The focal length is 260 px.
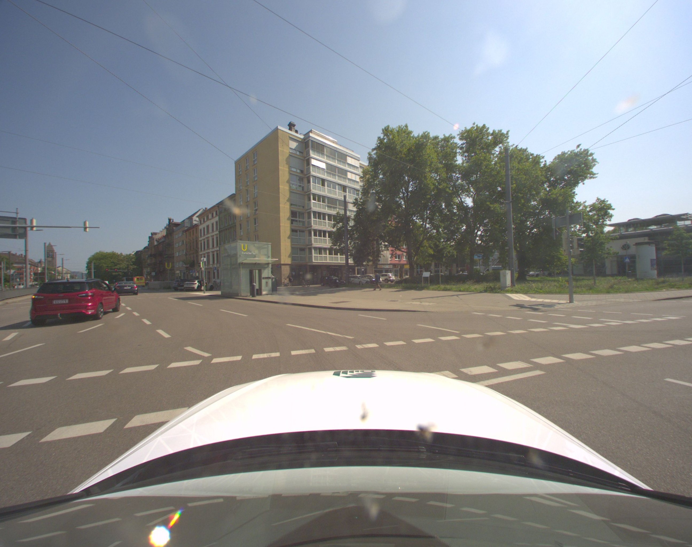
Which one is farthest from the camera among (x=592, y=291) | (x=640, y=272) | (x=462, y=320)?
(x=640, y=272)

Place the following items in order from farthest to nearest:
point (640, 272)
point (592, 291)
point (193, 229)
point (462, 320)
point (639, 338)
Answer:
point (193, 229) > point (640, 272) > point (592, 291) > point (462, 320) > point (639, 338)

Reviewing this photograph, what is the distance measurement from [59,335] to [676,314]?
62.1 feet

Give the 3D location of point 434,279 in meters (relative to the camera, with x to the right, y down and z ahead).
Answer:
(10.71, 0.96, 33.30)

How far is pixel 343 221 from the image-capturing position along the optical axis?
35.2 metres

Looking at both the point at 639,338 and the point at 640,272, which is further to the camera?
the point at 640,272

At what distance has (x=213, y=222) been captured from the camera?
56243mm

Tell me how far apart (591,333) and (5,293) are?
39.9 m

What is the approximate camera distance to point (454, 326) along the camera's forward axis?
282 inches

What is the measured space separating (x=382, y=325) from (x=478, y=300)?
8430mm

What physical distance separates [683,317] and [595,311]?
2.00 m

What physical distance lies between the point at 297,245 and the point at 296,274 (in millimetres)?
4326

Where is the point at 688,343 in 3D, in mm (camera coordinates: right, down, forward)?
(6533, 1362, 5010)

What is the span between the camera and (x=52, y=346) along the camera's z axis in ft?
19.0

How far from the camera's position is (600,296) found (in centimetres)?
1422

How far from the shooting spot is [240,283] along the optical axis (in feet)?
64.4

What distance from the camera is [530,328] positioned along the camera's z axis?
6749 mm

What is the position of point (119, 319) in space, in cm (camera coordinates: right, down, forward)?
(-847, 173, 947)

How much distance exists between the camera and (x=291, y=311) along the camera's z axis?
36.4 feet

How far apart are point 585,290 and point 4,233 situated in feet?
128

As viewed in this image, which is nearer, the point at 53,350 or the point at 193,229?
the point at 53,350

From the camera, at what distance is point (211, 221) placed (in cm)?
5714

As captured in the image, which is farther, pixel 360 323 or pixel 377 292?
pixel 377 292
